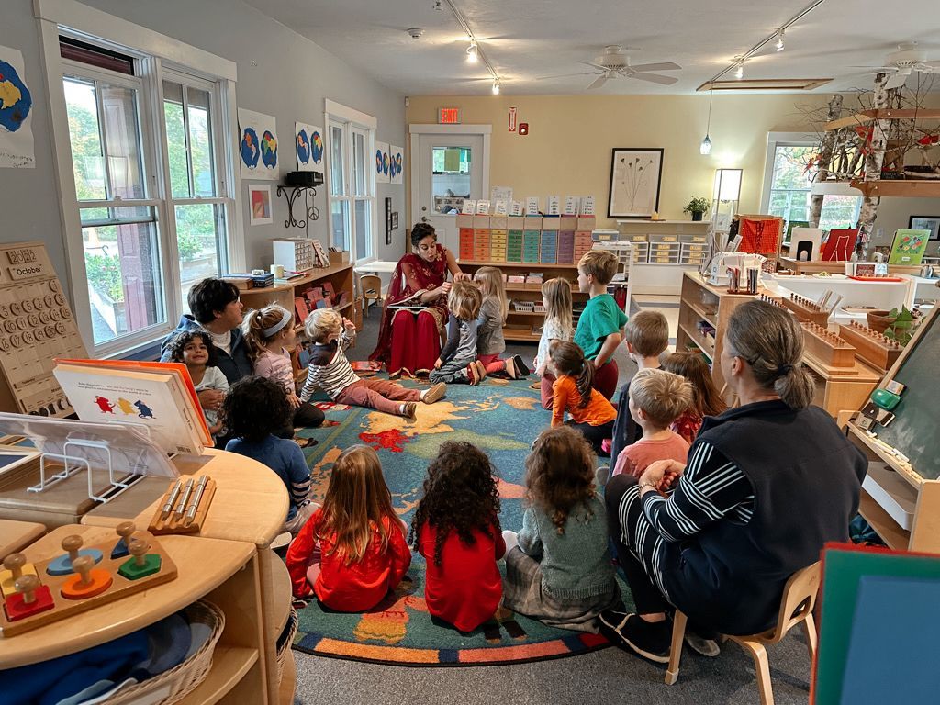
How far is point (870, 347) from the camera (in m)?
2.924
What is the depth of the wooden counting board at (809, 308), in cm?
357.0
